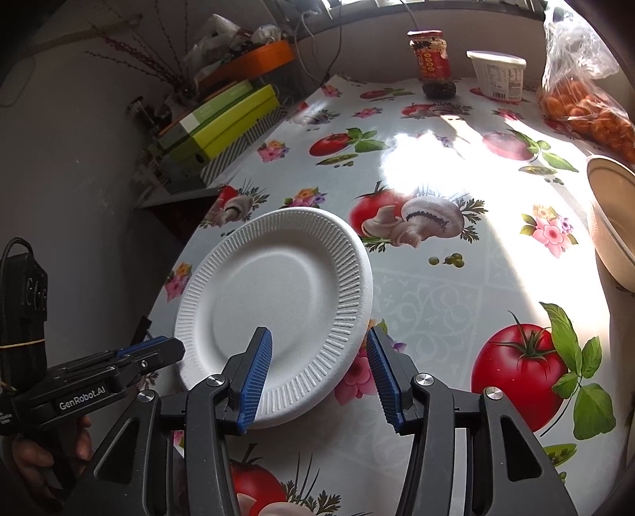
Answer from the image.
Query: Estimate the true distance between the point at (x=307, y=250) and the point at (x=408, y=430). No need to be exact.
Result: 0.14m
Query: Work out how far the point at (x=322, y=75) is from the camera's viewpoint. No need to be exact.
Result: 0.55m
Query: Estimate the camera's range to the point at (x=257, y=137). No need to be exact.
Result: 0.51m
